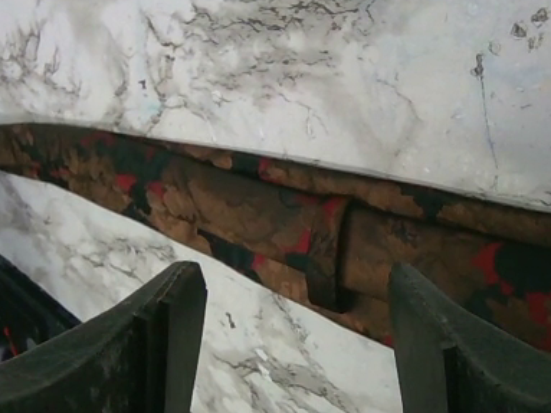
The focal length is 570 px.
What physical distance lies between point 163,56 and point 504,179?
0.610 feet

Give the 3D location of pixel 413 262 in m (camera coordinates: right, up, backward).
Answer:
(0.049, -0.020, -0.197)

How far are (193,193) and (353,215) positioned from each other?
0.095 meters

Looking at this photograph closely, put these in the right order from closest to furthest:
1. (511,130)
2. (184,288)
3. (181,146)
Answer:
(184,288) < (511,130) < (181,146)

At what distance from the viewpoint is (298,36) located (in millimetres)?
224

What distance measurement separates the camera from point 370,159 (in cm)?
21.5

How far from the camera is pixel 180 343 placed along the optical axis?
4.76 inches

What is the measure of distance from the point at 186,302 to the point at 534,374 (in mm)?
77

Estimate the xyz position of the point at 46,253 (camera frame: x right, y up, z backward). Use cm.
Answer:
(-18.9, -3.9, -47.9)

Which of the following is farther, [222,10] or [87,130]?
[87,130]

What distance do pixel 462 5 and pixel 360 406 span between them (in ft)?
0.583

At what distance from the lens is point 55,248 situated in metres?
0.464

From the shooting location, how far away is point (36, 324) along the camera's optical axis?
20.55 inches

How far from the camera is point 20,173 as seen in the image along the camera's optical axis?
435 millimetres

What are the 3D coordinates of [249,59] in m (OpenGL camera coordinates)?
(-0.011, 0.064, -0.248)

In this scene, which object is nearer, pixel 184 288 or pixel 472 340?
pixel 472 340

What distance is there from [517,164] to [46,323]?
1.469ft

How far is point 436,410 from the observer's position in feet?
0.282

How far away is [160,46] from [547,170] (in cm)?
20.1

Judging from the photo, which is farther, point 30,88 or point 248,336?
point 30,88

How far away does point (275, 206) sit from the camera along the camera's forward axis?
0.239 meters

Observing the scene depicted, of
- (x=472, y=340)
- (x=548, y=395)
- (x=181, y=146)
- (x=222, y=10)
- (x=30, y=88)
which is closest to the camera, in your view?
(x=548, y=395)

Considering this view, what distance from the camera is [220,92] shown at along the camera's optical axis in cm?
26.7
